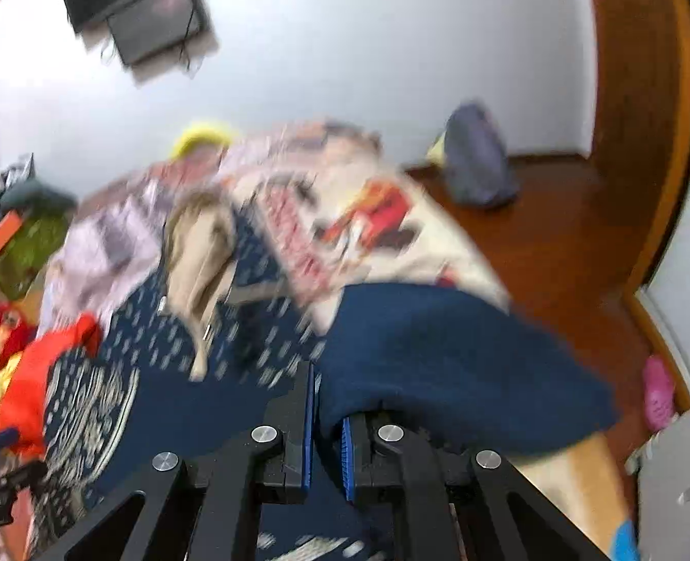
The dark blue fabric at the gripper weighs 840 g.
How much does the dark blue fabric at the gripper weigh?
840 g

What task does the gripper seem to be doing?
Handling or folding clothes

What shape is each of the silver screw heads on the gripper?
Round

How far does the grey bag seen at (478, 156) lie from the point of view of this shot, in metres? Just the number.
1.179

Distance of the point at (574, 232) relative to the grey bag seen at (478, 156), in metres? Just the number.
0.522

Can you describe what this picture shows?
A black two-fingered gripper is holding dark blue fabric above a surface piled with patterned cloth and clothes, in a room with a reddish-brown floor and a pale wall.

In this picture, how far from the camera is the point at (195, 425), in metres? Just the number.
0.240

